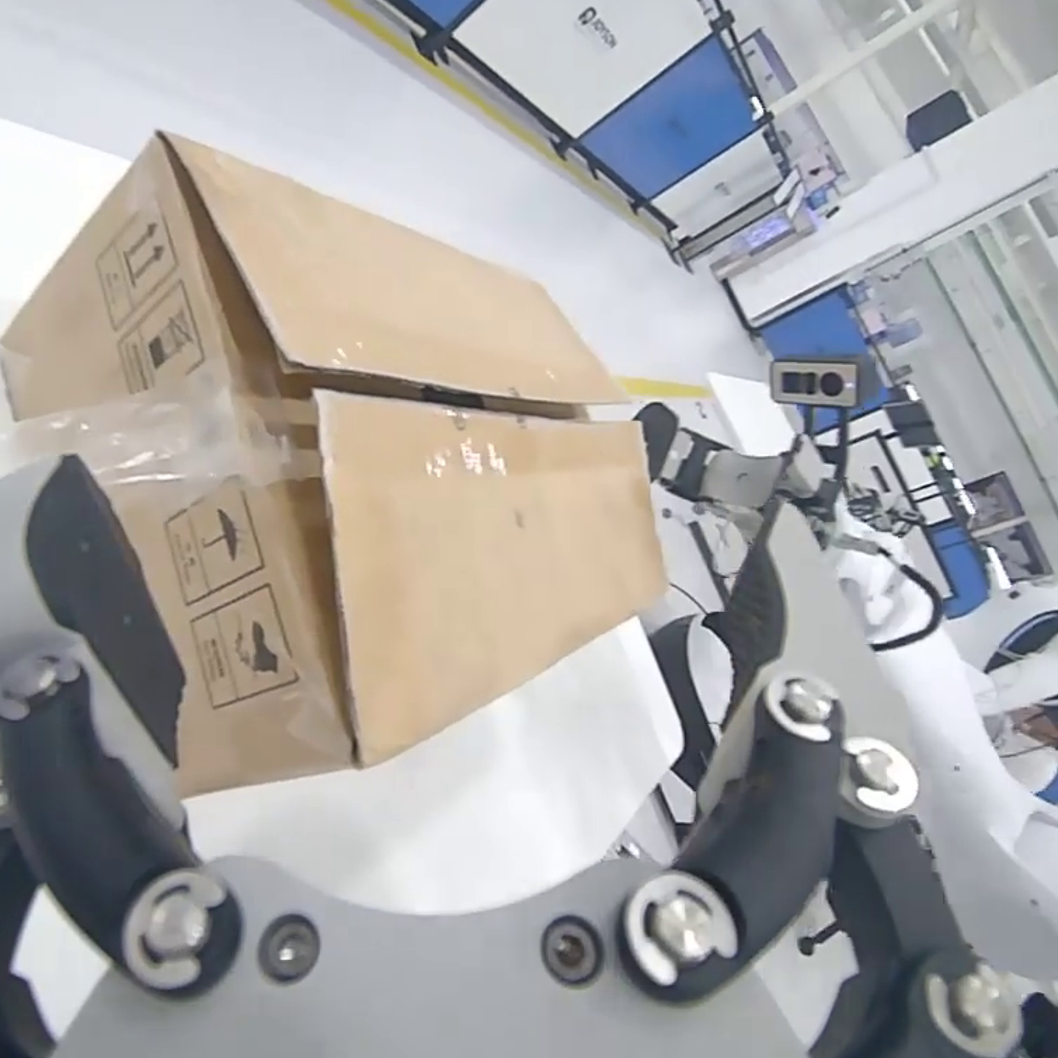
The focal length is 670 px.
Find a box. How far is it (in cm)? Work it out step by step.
Pixel: (449, 531)
Endpoints: (205, 148), (459, 717)
Size in the image = sqrt((459 - 205)**2 + (717 - 148)**2) = 623 px
Real size ~ 24.1 cm
Distance = focal length * real size / size in the image = 670 * 24.1 / 623 = 25.9 cm
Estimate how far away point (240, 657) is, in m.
0.229
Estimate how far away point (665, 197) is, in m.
4.911
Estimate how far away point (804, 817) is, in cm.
6.8
